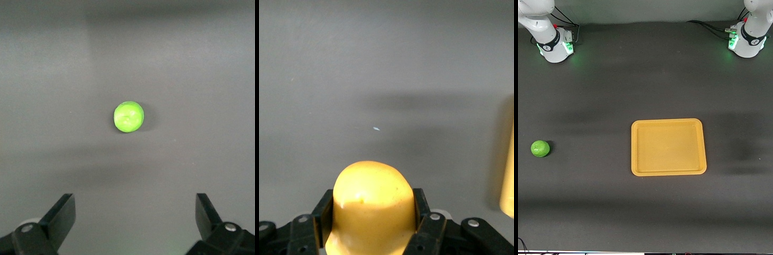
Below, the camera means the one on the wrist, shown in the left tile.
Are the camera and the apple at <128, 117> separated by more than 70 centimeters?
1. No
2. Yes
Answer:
1.
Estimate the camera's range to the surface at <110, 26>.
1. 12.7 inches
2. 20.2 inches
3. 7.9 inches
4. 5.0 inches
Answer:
2.
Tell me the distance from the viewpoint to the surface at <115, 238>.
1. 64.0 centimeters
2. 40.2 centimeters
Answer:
1.
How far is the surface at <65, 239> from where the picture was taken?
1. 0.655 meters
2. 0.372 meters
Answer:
1.
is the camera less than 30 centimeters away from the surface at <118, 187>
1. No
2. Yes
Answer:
1.
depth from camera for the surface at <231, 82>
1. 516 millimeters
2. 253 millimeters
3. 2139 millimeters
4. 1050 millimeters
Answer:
1.
